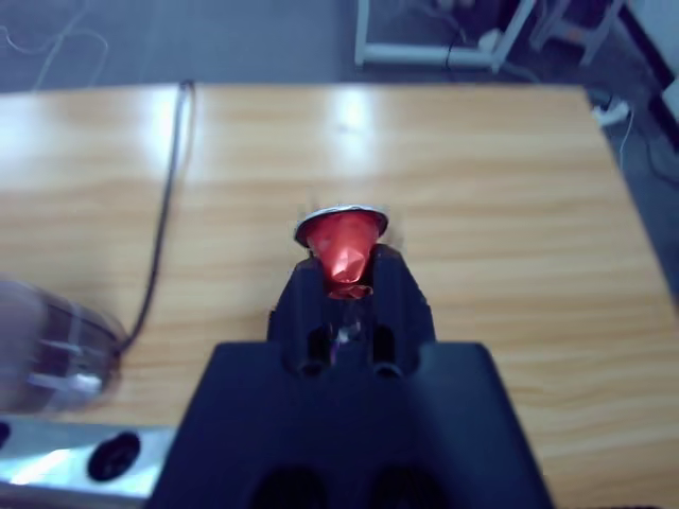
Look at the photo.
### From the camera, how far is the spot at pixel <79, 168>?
Along the camera's viewing axis, the spot at pixel <79, 168> is 377 millimetres out.

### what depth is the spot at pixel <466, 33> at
Seen from the camera, the spot at pixel <466, 33> lies at a depth of 1618 millimetres.

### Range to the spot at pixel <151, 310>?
The distance between the lens and the spot at pixel <151, 310> is 326 millimetres.

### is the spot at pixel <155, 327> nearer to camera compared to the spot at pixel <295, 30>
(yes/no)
Yes

